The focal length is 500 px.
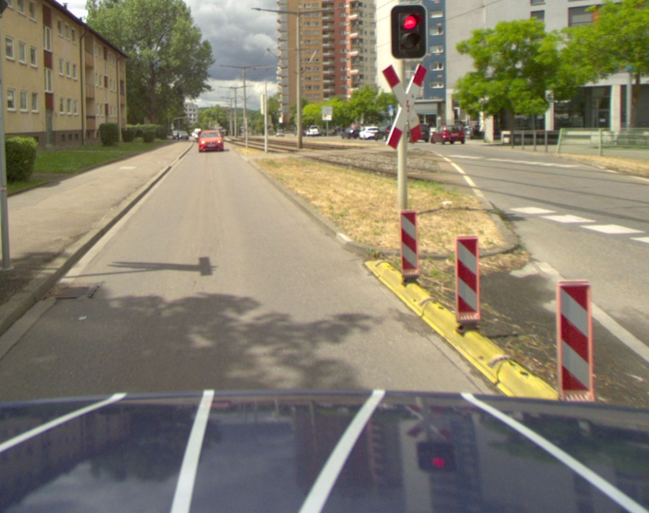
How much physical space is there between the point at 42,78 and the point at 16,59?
12.7ft

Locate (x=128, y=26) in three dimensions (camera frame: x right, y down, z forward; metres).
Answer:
(-24.77, -28.73, 56.63)

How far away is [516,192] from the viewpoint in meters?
12.5

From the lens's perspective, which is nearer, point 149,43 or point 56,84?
point 56,84

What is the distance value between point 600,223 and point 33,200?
10.9m

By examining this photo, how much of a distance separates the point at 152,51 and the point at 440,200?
180ft

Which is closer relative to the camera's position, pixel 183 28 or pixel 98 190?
pixel 98 190

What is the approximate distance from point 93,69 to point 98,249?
128ft

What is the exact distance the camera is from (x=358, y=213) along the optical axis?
920 cm

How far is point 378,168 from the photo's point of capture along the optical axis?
18691 millimetres

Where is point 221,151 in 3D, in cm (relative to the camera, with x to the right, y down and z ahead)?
(-706, -695, 3322)

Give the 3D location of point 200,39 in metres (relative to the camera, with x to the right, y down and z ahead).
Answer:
(-15.75, -27.41, 59.29)

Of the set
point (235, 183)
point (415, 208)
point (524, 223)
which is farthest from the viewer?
point (235, 183)

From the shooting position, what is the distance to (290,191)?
12.2m

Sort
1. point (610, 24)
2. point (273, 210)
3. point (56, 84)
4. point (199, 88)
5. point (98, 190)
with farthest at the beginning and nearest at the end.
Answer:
point (199, 88) > point (56, 84) > point (610, 24) > point (98, 190) > point (273, 210)

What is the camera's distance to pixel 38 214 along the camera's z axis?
878cm

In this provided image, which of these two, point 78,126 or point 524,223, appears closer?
point 524,223

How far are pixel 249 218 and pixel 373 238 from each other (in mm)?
3201

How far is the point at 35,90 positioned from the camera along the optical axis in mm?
25472

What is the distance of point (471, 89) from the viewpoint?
32931 mm

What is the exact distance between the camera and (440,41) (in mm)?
79403

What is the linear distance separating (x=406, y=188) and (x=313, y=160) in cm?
1105

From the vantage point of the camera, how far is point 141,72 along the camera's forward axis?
190 ft
